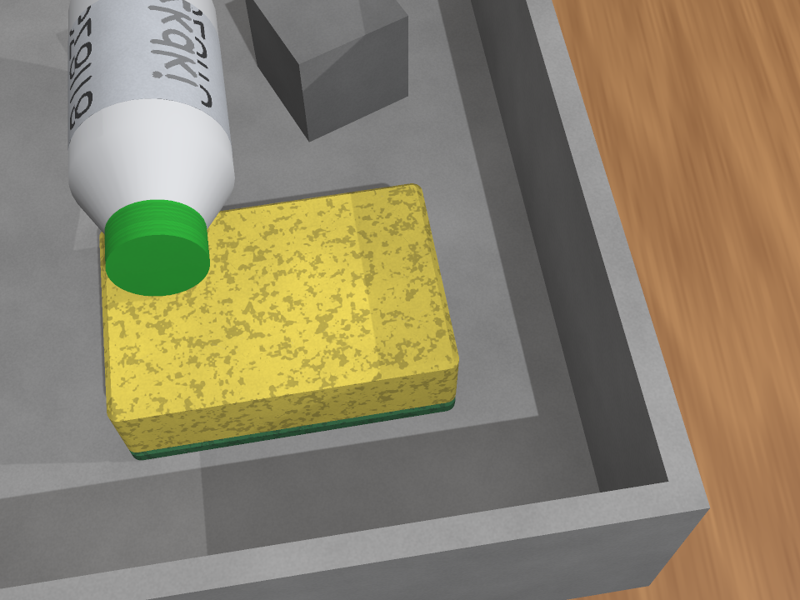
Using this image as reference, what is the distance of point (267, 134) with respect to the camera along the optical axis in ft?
1.322

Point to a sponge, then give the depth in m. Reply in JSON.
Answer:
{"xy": [286, 328], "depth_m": 0.324}

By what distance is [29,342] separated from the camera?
1.185 ft

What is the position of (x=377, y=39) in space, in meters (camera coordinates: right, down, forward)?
(-0.008, -0.091, 0.375)

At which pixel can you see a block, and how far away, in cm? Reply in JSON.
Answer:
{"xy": [331, 57], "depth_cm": 37.0}

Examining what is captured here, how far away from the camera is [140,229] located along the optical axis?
0.994ft

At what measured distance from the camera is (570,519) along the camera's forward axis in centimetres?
25.7

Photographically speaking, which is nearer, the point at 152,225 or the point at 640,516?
the point at 640,516

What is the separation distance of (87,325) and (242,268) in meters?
0.067

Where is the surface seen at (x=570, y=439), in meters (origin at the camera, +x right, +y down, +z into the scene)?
(0.055, 0.045, 0.343)

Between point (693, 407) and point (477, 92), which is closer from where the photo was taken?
point (693, 407)

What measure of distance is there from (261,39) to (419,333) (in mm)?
140

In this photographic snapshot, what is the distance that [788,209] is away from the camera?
15.30 inches

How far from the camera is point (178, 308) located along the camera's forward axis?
0.327m

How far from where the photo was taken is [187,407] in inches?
12.32

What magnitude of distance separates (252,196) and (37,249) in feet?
0.256

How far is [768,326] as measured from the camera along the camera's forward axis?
36.6cm

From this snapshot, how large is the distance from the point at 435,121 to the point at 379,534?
0.195 metres

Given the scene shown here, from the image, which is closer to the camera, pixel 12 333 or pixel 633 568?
pixel 633 568
